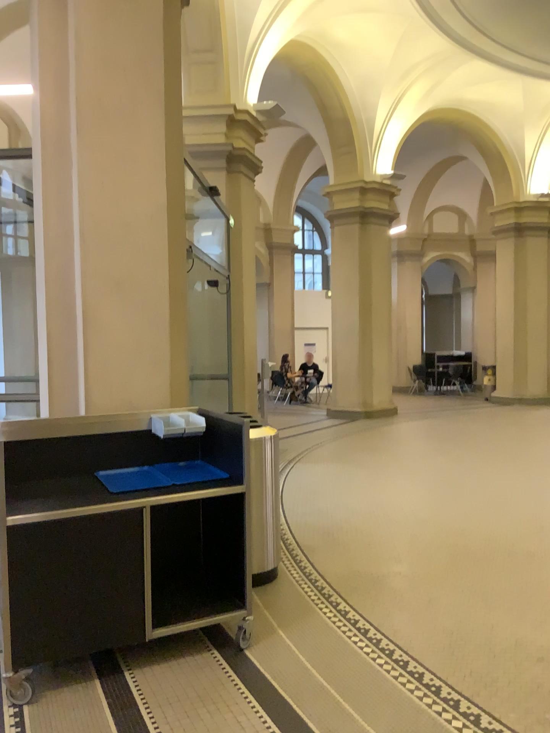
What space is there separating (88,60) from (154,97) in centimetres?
42

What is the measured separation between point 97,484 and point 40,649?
0.83 metres

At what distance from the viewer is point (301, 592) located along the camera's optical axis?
12.6 ft

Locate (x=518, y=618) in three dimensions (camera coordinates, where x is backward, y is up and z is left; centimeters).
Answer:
(-346, -144, -137)

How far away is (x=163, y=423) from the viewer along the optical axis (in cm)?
364

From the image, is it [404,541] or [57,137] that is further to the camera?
[404,541]

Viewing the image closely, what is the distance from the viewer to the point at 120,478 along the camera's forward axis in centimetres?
333

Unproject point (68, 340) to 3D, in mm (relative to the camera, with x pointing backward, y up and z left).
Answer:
(-3793, 146, 1285)

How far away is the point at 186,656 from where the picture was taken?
308cm

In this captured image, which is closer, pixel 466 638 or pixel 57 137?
pixel 466 638

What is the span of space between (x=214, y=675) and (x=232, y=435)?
1.18 metres

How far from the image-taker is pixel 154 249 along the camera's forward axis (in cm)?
382

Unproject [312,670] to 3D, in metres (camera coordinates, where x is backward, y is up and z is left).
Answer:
(-2.94, -1.47, -0.17)

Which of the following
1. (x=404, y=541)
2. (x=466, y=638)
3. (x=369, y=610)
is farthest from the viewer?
(x=404, y=541)

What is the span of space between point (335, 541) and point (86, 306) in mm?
2556

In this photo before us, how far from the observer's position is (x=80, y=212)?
3.69 meters

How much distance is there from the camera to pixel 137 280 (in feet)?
12.4

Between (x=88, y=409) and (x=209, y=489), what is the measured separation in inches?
40.6

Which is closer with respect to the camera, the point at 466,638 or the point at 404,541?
the point at 466,638

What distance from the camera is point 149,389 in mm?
3852

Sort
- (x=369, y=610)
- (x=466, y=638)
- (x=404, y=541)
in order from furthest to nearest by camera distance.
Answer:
1. (x=404, y=541)
2. (x=369, y=610)
3. (x=466, y=638)

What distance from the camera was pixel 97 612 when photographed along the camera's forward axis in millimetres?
2896

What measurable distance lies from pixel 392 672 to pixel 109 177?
3110 millimetres
